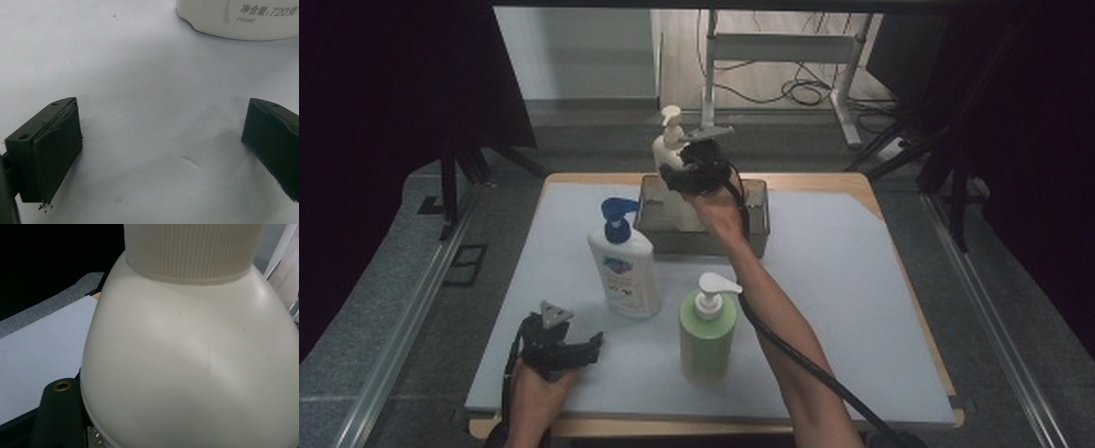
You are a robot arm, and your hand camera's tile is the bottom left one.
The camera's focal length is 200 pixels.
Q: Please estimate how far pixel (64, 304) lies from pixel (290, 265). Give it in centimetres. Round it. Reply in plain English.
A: The segment joining pixel (64, 304) and pixel (290, 265) has a length of 210 cm.
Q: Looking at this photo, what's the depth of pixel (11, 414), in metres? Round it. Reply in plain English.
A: Relative to the camera, pixel (11, 414) sits at a depth of 0.27 m.
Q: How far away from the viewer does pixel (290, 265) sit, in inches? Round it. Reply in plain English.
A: The camera sees pixel (290, 265) at a depth of 77 in.
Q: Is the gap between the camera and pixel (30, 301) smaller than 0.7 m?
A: No.
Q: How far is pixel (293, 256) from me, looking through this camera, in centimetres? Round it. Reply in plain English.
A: Pixel (293, 256) has a depth from the camera of 209 cm.
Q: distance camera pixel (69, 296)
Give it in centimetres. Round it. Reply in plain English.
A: Measured from the camera, pixel (69, 296) is 147 cm away.
